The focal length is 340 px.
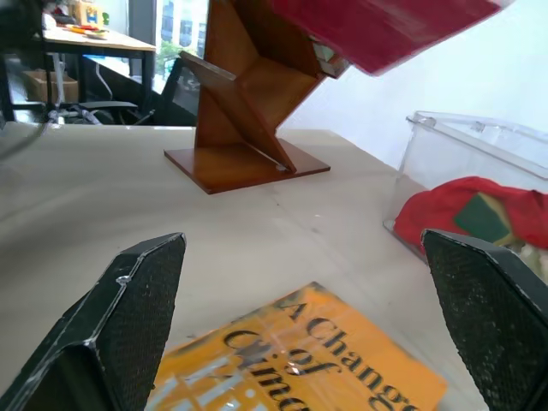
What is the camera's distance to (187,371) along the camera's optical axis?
0.243 metres

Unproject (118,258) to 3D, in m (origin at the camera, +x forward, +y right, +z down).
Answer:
(0.076, -0.034, 0.012)

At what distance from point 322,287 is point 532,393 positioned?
0.937 feet

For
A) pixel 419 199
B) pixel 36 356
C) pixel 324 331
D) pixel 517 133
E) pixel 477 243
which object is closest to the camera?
pixel 36 356

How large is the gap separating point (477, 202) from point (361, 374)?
0.255m

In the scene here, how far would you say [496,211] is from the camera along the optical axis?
0.371 m

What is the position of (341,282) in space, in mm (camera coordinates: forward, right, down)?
(384, 83, 87)

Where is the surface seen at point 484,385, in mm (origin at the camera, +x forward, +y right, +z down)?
(72, 47, 39)

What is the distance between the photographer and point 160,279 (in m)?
0.083

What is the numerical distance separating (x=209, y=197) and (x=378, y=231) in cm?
25.5

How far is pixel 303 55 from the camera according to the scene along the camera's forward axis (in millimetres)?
537

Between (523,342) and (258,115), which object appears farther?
(258,115)

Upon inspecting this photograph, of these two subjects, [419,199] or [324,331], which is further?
[419,199]

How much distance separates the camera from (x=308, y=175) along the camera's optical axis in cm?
62.6

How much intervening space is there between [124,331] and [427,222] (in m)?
0.449

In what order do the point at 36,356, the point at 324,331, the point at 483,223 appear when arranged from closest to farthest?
the point at 36,356 → the point at 324,331 → the point at 483,223

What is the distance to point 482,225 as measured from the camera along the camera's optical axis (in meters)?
0.384

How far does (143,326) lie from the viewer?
72 millimetres

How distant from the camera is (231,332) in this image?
0.279 m

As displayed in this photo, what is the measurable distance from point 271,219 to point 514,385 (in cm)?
41.3

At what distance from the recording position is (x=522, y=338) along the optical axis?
0.062 m

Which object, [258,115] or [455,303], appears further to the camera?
[258,115]

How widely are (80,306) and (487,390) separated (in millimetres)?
85
